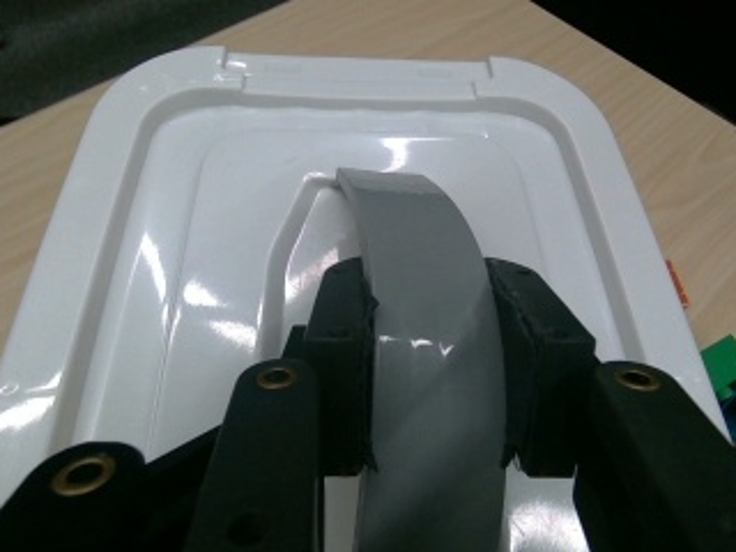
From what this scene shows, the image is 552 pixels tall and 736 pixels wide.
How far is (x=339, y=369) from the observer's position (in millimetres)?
78

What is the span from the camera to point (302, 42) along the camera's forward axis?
419mm

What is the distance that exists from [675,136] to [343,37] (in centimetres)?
28.0

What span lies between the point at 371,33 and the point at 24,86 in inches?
48.48

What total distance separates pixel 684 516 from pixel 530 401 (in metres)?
0.03

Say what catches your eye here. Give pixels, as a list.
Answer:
- white lid [182, 173]

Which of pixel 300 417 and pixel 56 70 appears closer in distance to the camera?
pixel 300 417

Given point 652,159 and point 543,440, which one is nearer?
point 543,440

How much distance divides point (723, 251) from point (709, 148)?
9.9 cm

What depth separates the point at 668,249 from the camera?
12.85 inches

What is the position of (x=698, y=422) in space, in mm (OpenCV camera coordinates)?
(42, 19, 62)

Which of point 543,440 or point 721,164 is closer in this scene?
point 543,440

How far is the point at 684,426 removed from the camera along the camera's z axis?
61 mm

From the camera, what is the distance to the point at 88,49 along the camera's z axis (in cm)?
135.1

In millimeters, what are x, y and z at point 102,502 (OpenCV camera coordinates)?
(-29, 25, 56)

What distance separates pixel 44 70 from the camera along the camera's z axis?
1.30 m

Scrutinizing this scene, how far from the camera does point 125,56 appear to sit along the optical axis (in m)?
1.35

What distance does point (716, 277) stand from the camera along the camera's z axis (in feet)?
1.04
